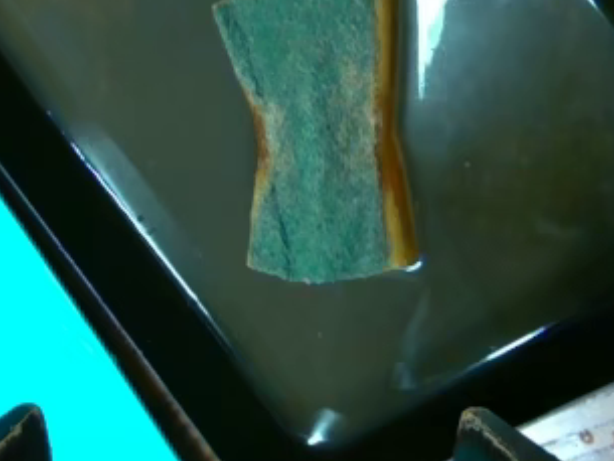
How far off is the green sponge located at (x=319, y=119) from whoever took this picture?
Estimated at 200 millimetres.
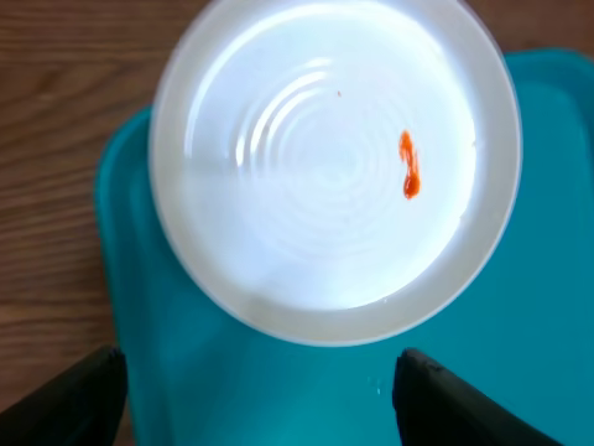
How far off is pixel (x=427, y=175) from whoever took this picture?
Estimated at 227 millimetres.
